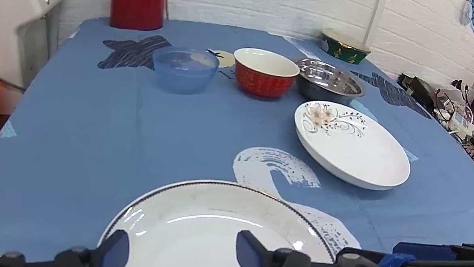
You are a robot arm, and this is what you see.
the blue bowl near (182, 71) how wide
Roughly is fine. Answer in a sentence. The real width of the blue bowl near (182, 71) is roughly 9 centimeters.
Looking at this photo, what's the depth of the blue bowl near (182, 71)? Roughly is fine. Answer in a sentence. The blue bowl near (182, 71) sits 41 centimeters from the camera.
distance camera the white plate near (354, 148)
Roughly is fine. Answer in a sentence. Along the camera's viewing axis, the white plate near (354, 148) is 39 centimeters out.
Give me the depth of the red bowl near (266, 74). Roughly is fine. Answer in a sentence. The camera is separated from the red bowl near (266, 74) by 41 centimeters.
